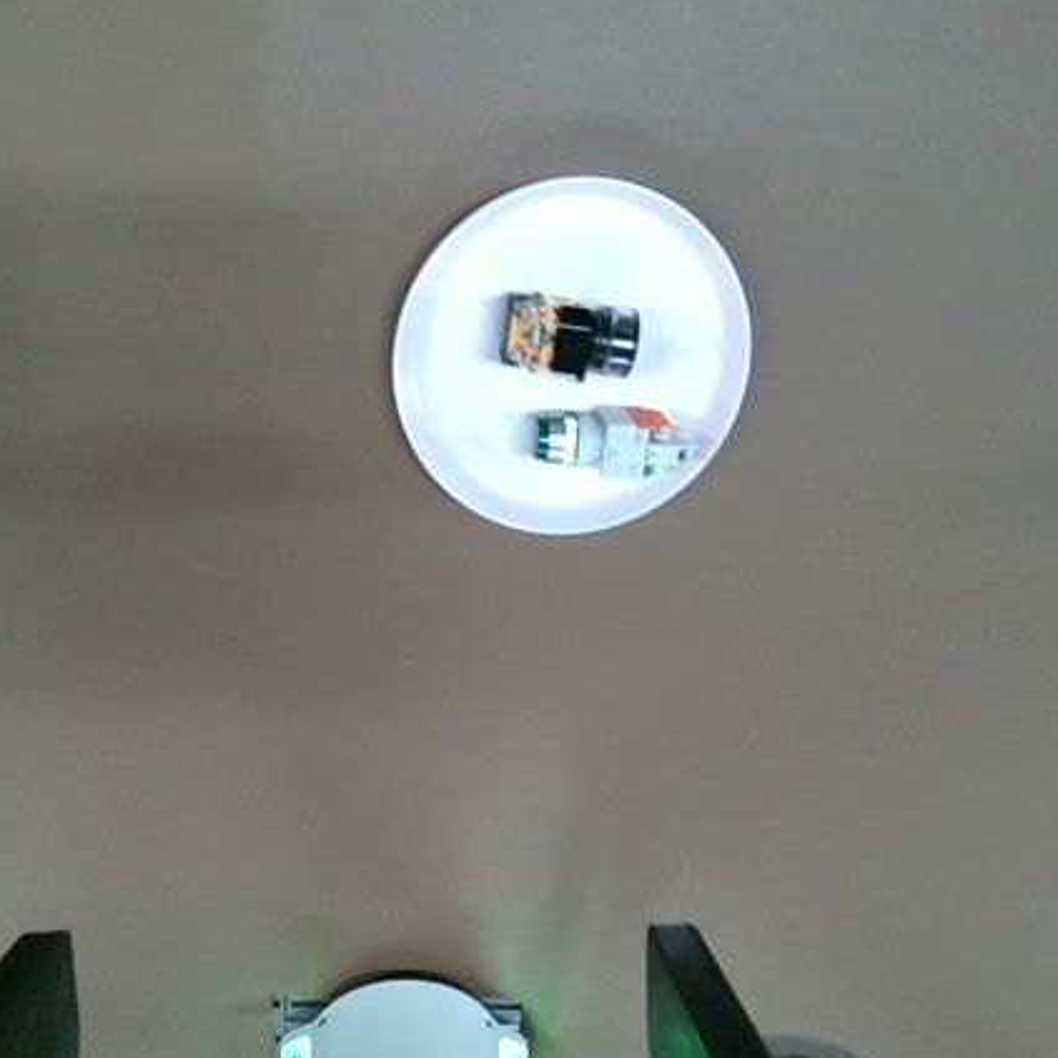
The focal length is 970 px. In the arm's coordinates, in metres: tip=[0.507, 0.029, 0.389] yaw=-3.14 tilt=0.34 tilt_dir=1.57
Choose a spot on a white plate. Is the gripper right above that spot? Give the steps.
White plate: pixel (595, 239)
Spot straight below the gripper: (396, 388)
Error right in the picture ≈ 0.099 m
Error up in the picture ≈ 0.073 m
Picture right, in the arm's axes = (cos(yaw), sin(yaw)) = (cos(-3.14), sin(-3.14)) = (-1.000, -0.002)
Picture up, in the arm's axes = (-sin(yaw), cos(yaw)) = (0.002, -1.000)
Move = error right × picture right + error up × picture up = 0.099 × (-1.000, -0.002) + 0.073 × (0.002, -1.000) = (-0.099, -0.073) m
New position = tip + move = (0.507, 0.029) + (-0.099, -0.073) = (0.408, -0.044) m
Distance to move = √((-0.099)² + (-0.073)²) = 0.123 m
Lined up (within 0.02 m)? 0.123 ≥ 0.02, so no
